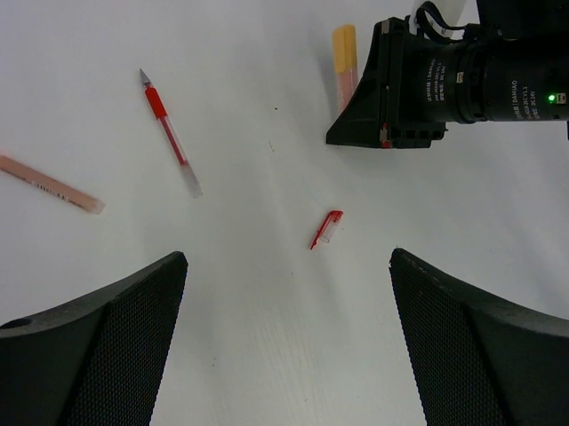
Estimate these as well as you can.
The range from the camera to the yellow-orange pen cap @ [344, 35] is thirty-eight centimetres.
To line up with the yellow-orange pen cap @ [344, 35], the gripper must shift right.
